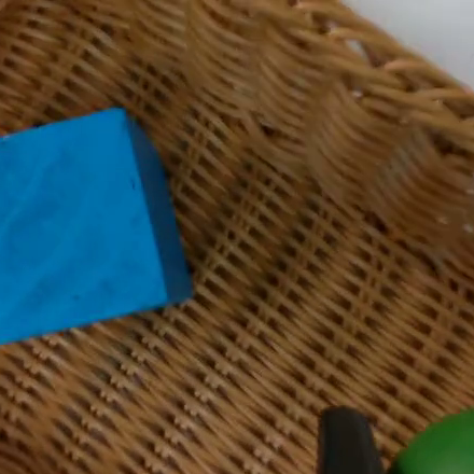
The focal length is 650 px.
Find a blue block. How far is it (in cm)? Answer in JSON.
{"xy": [57, 212], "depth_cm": 15.9}
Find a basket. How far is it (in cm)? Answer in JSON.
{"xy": [380, 228], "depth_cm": 20.6}
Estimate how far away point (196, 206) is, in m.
0.211
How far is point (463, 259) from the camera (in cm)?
19.5
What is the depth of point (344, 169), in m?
0.197
